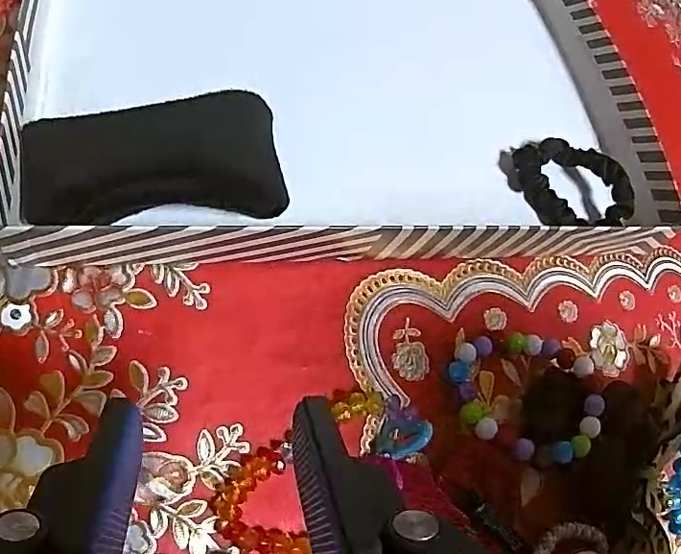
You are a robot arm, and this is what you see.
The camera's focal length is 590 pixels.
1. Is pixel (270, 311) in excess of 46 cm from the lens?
No
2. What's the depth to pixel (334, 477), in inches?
3.8 in
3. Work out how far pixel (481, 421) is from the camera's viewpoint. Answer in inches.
9.2 in
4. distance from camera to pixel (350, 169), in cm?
27.2 cm
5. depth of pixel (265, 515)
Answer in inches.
8.2 in
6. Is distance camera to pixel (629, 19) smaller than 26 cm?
No
